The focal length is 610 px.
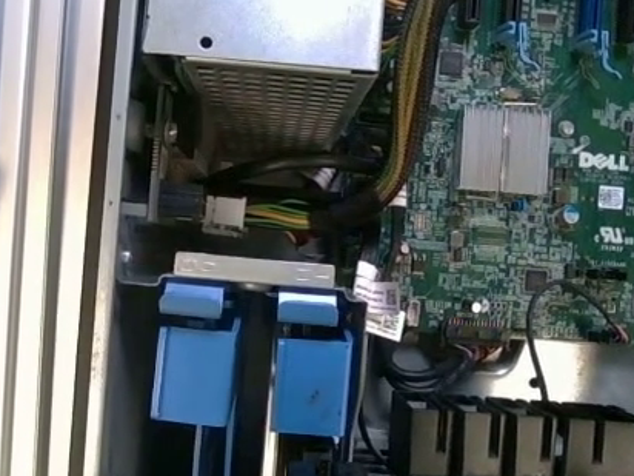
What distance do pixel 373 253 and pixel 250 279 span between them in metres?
0.096

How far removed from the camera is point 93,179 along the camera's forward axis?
14.9cm

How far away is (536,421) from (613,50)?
7.69 inches

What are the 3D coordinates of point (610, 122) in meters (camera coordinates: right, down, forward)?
(0.148, -0.058, 0.315)

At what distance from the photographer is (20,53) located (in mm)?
316

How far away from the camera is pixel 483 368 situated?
32.0 centimetres

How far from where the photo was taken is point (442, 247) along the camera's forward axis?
307mm

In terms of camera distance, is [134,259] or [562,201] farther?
[562,201]

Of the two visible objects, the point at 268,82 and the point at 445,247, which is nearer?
the point at 268,82

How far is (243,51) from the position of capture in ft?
0.513

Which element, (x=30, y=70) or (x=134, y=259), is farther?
(x=30, y=70)

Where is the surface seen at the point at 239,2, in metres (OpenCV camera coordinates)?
(-0.020, -0.061, 0.157)

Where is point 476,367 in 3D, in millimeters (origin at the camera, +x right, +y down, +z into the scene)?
(82, 67, 320)

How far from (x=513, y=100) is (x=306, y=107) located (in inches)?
6.04

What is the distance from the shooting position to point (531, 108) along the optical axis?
310mm

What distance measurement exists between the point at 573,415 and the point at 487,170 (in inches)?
4.72

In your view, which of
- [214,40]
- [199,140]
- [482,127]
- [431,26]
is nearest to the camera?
[214,40]

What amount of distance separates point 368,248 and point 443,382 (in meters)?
0.087

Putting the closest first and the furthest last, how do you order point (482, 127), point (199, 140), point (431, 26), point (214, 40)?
point (214, 40) < point (199, 140) < point (431, 26) < point (482, 127)

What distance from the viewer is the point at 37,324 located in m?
0.315

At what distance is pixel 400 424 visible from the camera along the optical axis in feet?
0.787

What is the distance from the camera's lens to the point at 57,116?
0.317 m

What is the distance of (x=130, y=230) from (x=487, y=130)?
7.97 inches
